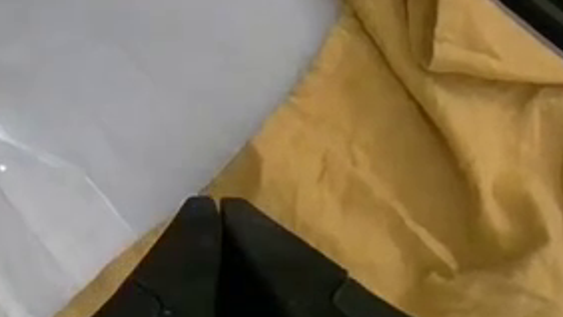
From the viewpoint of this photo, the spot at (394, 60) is thirty-eight centimetres away.
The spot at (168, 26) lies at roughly forty centimetres from the camera.
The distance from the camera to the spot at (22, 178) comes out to thirty-seven centimetres.
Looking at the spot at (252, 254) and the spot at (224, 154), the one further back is the spot at (224, 154).
